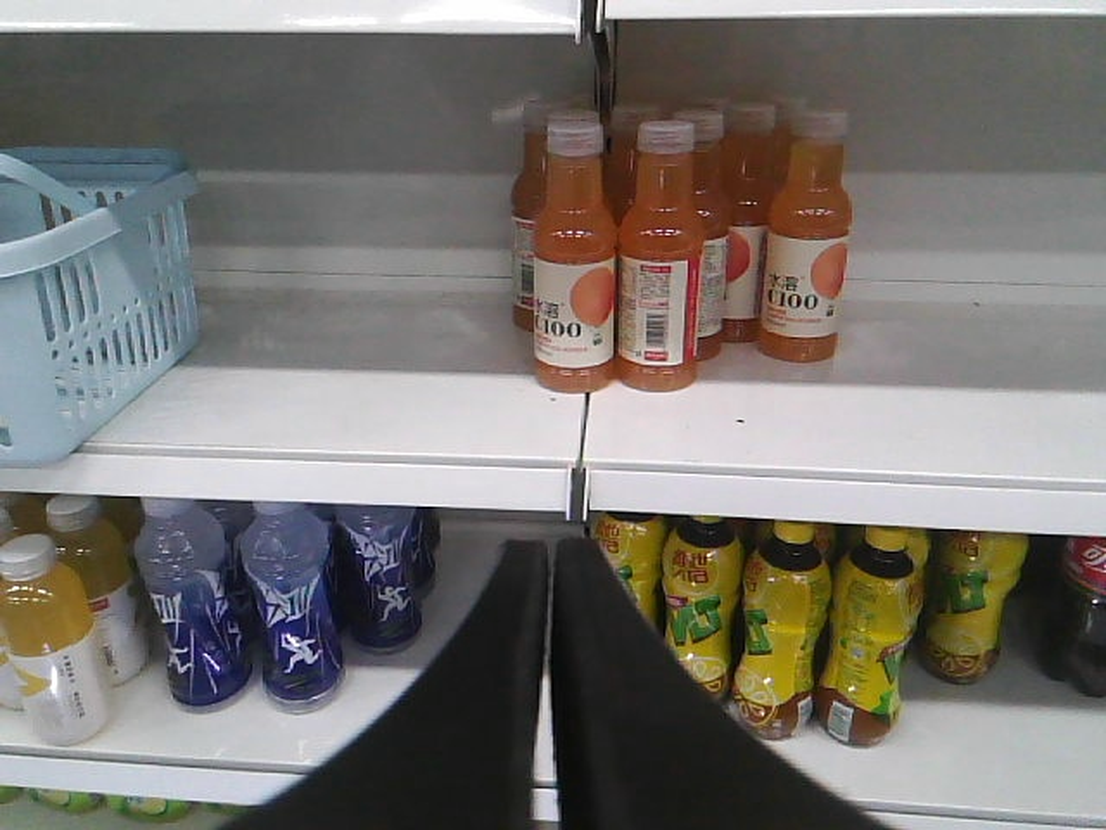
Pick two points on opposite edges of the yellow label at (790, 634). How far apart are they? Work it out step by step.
Physical size ≈ 5.6 cm
Endpoints: (744, 627), (816, 639)
Size in pixels = √((816 − 744)² + (639 − 627)²) = 73 px
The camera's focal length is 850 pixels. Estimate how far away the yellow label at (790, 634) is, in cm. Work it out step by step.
Distance = focal length × physical size ÷ size in pixels = 850 × 5.6 ÷ 73 = 65.2 cm
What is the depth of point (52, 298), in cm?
53.9
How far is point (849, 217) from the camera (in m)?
0.674
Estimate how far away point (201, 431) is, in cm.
61.2
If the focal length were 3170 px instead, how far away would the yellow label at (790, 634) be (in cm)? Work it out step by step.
Distance = focal length × physical size ÷ size in pixels = 3170 × 5.6 ÷ 73 = 243.2 cm
